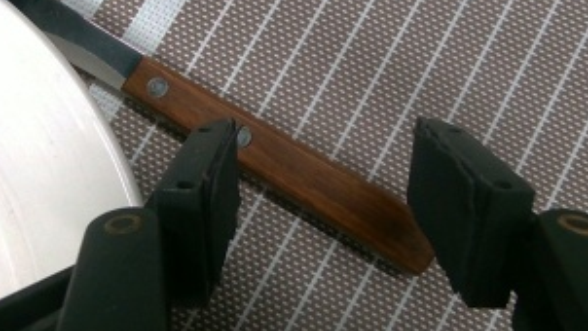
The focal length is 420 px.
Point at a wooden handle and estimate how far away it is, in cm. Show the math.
Position in the image: (308, 178)
Edges: (269, 185), (296, 142)
Apparent size = √((296 - 269)² + (185 - 142)²) = 51 px
Actual size ≈ 1.4 cm
Depth = focal length · actual size / apparent size = 420 · 1.4 / 51 = 11.5 cm
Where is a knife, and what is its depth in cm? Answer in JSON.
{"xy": [353, 205], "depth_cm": 11.6}
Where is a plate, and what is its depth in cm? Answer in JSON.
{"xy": [4, 168], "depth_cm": 9.6}
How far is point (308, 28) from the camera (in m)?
0.131
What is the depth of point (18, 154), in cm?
9.4
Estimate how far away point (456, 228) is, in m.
0.079
